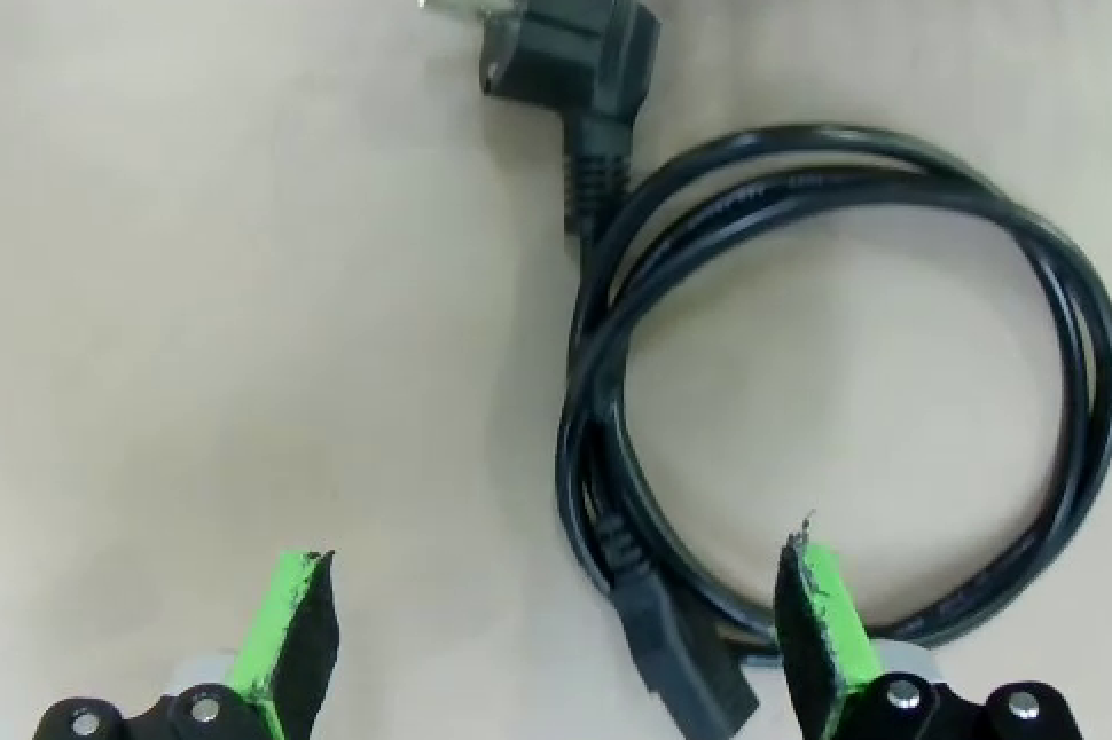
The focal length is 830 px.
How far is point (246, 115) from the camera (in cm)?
19.6
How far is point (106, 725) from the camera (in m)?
0.091
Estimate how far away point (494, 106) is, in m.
0.199
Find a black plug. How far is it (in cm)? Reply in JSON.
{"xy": [572, 35], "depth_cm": 17.1}
